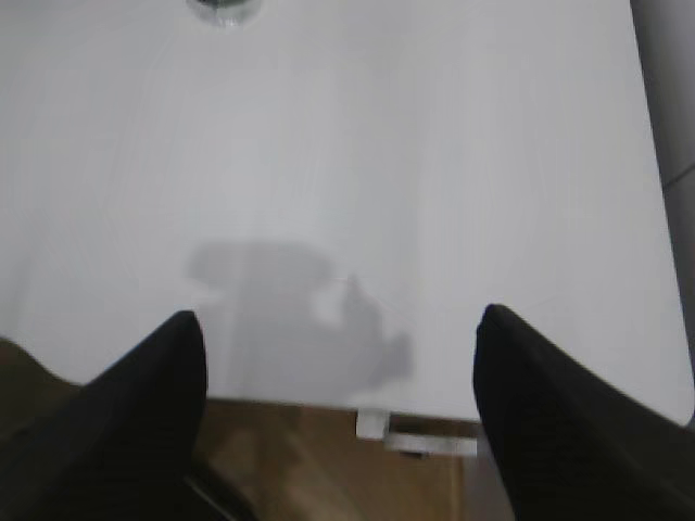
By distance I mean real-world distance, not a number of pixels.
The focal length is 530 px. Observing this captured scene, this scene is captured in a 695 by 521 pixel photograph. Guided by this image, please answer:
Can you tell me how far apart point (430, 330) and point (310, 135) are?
0.168 meters

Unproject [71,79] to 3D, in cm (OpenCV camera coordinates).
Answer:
(-20.5, -11.8, 39.5)

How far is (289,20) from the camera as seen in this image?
1.436 ft

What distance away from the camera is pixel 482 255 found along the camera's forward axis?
1.235 feet

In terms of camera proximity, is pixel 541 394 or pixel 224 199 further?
pixel 224 199

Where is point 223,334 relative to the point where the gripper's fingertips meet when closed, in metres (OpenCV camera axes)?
(-0.079, 0.034, 0.217)

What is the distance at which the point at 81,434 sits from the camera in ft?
0.240

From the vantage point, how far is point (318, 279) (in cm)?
35.8

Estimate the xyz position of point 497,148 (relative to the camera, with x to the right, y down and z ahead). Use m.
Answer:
(0.114, -0.071, 0.411)

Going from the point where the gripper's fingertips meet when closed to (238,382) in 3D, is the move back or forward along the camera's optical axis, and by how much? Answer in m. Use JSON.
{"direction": "forward", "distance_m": 0.209}

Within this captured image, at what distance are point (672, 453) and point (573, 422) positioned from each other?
13mm

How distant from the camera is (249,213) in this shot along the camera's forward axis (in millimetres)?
369

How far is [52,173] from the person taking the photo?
36.5cm

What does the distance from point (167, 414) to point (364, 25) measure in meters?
0.408

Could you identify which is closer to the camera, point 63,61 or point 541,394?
point 541,394

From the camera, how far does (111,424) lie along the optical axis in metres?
0.076

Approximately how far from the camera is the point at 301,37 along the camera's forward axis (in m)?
0.432

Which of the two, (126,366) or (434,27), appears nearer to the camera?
(126,366)

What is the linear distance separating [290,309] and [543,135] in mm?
240

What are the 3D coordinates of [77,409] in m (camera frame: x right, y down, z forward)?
(-0.040, 0.025, 0.080)

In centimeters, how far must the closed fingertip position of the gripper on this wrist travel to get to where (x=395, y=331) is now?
23.4

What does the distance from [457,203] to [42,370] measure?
11.39 inches

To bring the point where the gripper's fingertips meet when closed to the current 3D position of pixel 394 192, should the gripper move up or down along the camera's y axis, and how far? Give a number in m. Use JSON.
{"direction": "up", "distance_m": 0.061}

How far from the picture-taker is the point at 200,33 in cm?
42.3

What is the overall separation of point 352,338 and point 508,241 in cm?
13.3
